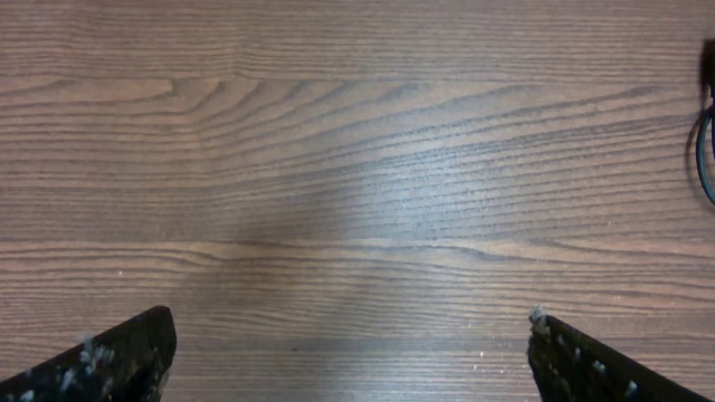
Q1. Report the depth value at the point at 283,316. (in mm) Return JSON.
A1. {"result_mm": 270}

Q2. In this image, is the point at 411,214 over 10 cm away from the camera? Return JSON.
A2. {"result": true}

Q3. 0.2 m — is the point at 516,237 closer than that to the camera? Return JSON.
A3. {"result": false}

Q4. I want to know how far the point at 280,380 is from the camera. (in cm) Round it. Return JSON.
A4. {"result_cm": 27}

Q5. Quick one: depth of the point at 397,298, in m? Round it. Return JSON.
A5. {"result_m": 0.27}

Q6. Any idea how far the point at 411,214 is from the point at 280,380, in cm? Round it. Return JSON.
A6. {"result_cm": 16}

